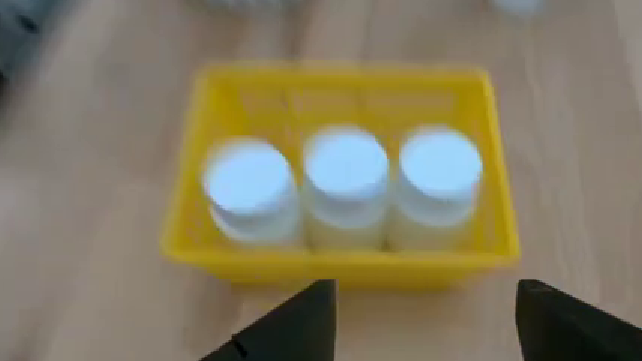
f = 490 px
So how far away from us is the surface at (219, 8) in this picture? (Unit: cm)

39.0 cm

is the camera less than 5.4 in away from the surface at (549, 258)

No

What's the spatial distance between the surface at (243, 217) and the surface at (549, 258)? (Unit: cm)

16.6 cm

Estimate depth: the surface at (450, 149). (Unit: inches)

8.5 in

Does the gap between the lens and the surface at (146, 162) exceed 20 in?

No

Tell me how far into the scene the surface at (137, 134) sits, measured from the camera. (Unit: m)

0.322 m

